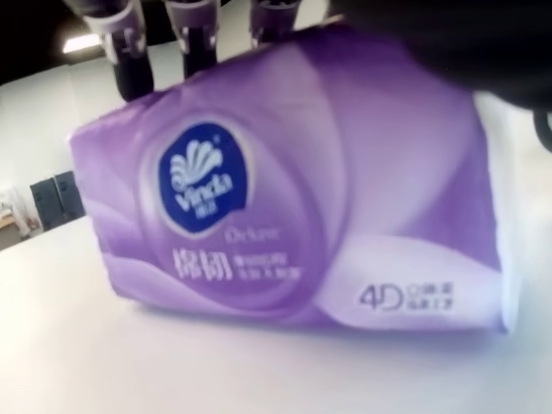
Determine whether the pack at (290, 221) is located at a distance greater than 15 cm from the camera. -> no
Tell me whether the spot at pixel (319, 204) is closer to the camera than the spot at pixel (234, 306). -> yes
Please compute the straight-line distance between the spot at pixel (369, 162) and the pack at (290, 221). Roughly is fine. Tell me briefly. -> About 2 cm.
